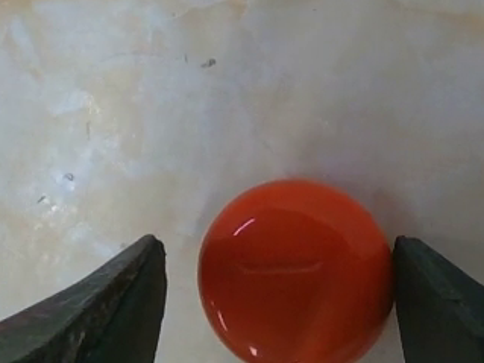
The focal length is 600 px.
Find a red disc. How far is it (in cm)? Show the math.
Position in the image: (293, 265)
Opposite edges: (199, 278), (390, 278)
Apparent size = 390 - 199 = 191 px
Actual size ≈ 4.7 cm
Distance = focal length * actual size / apparent size = 600 * 4.7 / 191 = 14.8 cm
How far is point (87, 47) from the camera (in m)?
0.169
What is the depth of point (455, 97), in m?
0.146
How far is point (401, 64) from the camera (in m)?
0.149
